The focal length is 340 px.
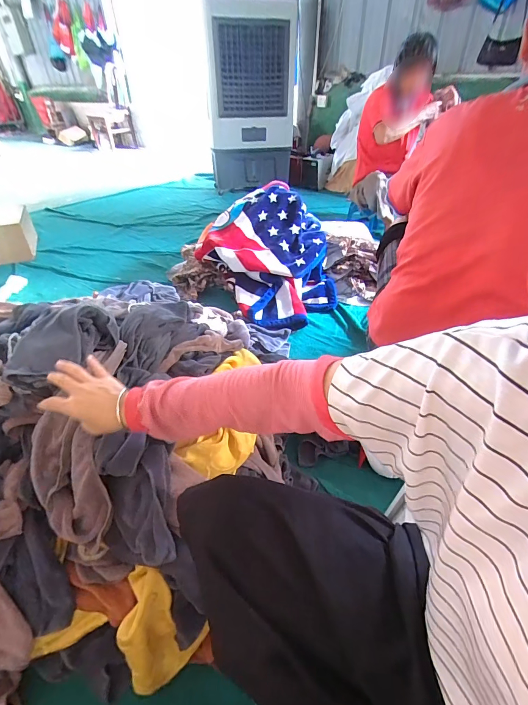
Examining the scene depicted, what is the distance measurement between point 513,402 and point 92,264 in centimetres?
193.5

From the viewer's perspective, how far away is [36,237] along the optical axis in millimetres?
2020

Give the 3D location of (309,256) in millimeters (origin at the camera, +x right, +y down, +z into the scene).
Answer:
(185, -386, 1380)

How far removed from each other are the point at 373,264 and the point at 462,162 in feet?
3.039

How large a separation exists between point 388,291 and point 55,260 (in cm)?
176.0

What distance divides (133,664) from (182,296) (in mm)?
1219

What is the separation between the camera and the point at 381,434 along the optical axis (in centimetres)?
29.3

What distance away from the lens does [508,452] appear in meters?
0.193

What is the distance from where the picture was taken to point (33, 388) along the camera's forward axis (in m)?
0.574

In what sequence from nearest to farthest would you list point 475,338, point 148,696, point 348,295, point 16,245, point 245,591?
1. point 475,338
2. point 245,591
3. point 148,696
4. point 348,295
5. point 16,245

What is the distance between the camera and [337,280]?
1.450m

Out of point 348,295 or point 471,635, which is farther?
point 348,295

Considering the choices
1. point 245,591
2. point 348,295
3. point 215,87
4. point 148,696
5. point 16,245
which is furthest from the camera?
point 215,87

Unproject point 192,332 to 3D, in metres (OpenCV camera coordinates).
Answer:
(-0.152, -0.044, 0.729)

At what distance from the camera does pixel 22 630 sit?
1.596ft

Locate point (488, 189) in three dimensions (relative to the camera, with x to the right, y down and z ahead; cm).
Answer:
(35.0, -25.5, 53.3)

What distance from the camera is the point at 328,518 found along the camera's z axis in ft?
1.291

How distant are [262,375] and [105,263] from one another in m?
1.665

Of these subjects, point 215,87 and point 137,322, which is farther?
point 215,87

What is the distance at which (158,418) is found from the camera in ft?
1.431

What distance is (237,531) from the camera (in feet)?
1.211

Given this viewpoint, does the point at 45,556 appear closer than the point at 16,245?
Yes

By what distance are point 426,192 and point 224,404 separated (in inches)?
19.70
